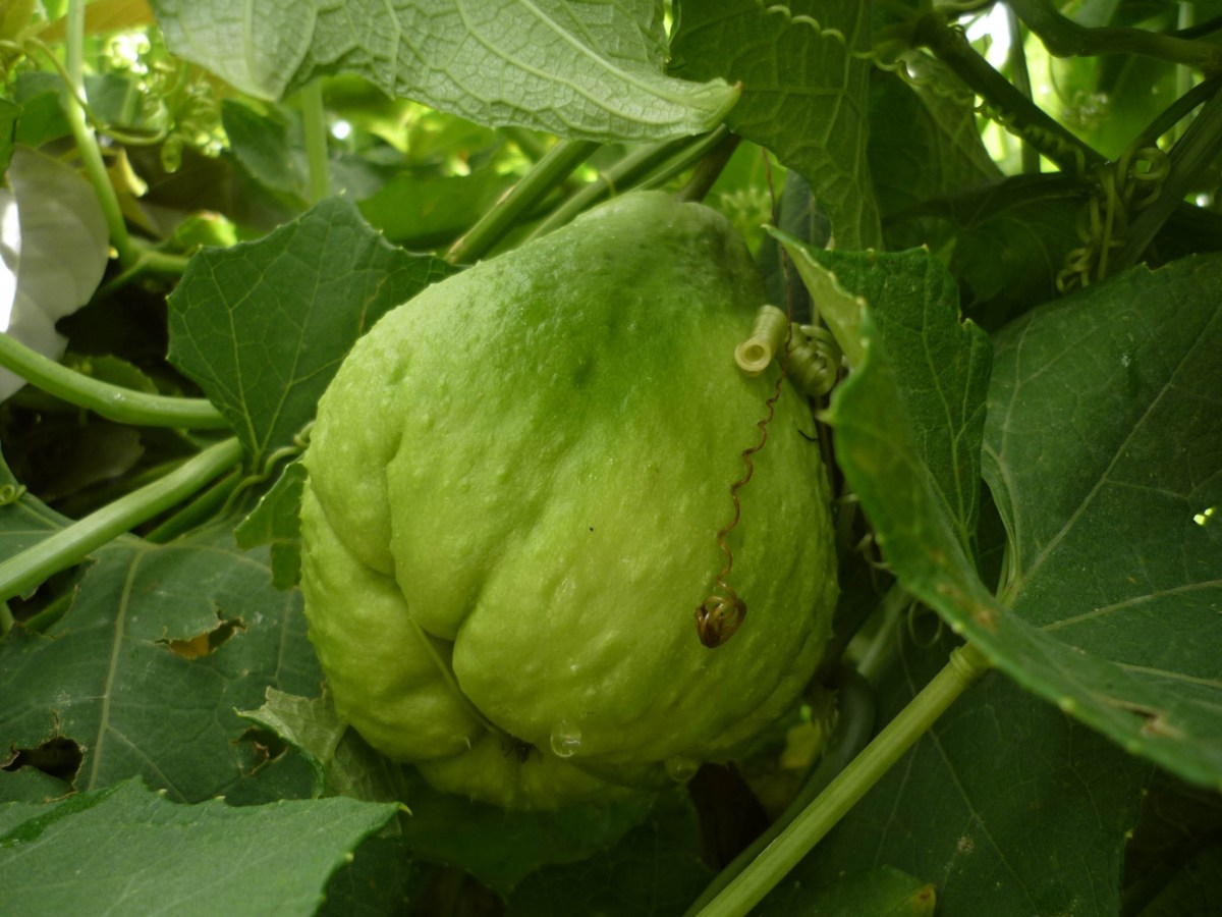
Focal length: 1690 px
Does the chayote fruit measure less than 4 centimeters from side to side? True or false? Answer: False
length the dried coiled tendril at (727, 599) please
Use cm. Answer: Roughly 6.1 centimeters
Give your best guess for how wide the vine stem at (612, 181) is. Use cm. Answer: Roughly 0.6 centimeters
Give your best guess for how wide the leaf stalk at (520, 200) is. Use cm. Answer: Roughly 0.6 centimeters
